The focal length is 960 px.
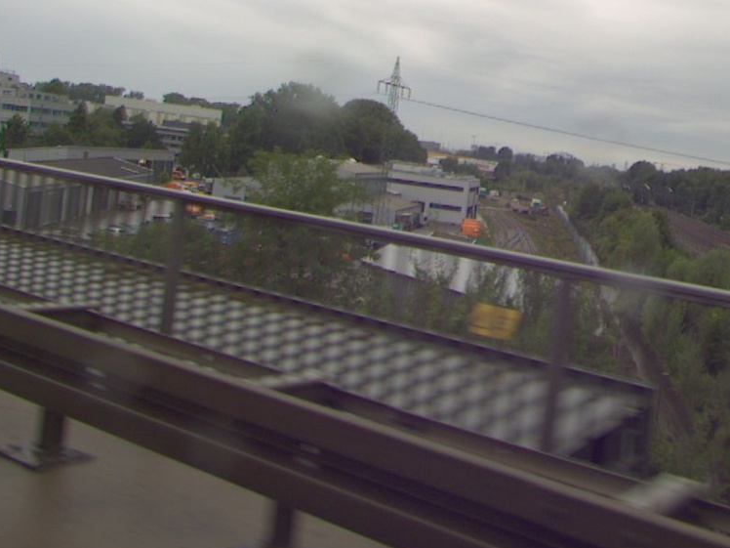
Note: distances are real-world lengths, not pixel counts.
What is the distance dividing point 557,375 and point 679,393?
52.3 metres

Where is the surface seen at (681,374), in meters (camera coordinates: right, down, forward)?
(25.93, 8.04, 76.50)

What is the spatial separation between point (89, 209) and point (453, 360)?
1862cm

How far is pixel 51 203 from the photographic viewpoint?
19.4 ft

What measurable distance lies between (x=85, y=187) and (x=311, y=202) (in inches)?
1346

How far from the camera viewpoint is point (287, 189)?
4068cm

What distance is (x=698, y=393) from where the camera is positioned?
6474 cm

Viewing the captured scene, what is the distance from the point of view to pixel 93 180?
5580 millimetres

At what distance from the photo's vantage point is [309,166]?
126 ft

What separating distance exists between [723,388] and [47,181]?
71.3m

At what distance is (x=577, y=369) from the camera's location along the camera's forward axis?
26.9 metres

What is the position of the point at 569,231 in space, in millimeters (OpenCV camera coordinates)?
(6323, -1216, 28987)

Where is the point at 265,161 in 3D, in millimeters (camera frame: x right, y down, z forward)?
(-3767, -4368, 39389)

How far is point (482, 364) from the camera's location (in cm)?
2410

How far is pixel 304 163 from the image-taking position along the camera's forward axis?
39.2m

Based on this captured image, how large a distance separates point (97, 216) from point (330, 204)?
34168 mm

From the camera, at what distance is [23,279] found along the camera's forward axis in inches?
288

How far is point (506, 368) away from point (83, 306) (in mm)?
20149
